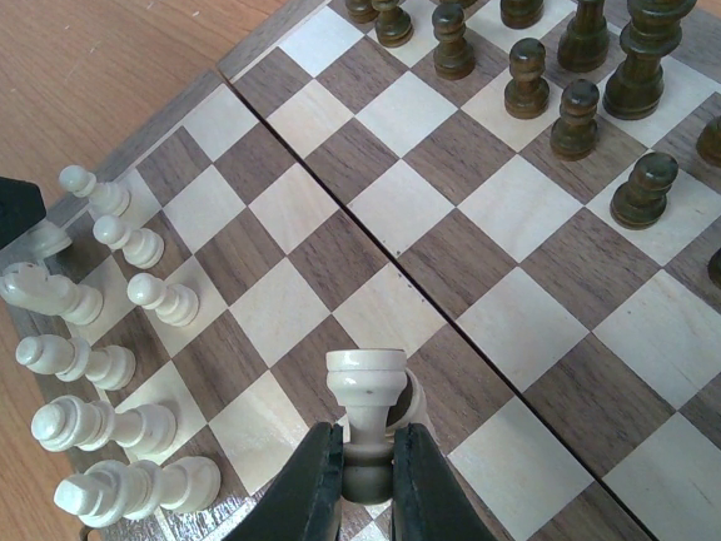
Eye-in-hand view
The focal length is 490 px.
> what is distance of the spot at (x=9, y=43) to the camera
No need to be exact.
Approximately 0.35 metres
> What is the Euclidean distance between the spot at (x=656, y=487) and the spot at (x=66, y=273)? No need to be exact.
Approximately 0.24 metres
> Which is the more faraway one, the spot at (x=102, y=133) or the spot at (x=56, y=204)?
The spot at (x=102, y=133)
> Is the camera more than 0.072 metres away from the spot at (x=656, y=487)?
Yep
> Check which of the spot at (x=66, y=273) and the spot at (x=649, y=180) is farther from the camera.
The spot at (x=66, y=273)
> Checking: how far is the spot at (x=583, y=447) from my camera right now? No need to be exact.
Approximately 0.14 metres
> What's the distance between the spot at (x=102, y=133) and the spot at (x=583, y=447)? No need to be exact.
Approximately 0.29 metres
> Please estimate how far the spot at (x=9, y=43) lies from the spot at (x=649, y=180). No need to be exact.
Approximately 0.41 metres
